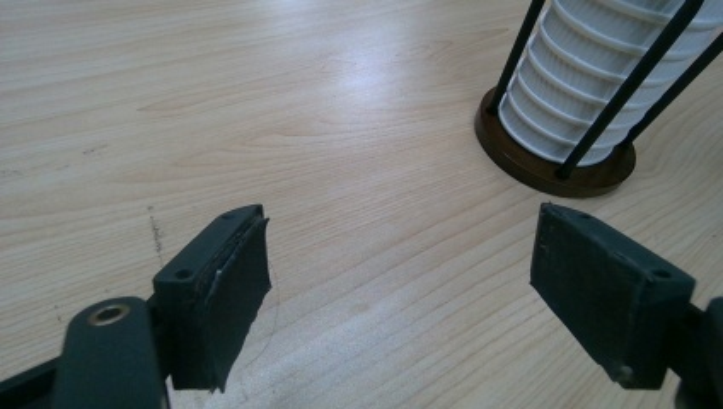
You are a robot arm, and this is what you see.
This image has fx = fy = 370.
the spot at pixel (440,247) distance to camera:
19.7 cm
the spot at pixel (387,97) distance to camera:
26.9 cm
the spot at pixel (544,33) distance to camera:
20.0 cm
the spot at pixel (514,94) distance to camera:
23.2 cm
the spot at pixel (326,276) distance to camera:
18.0 cm
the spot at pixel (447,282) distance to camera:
18.5 cm
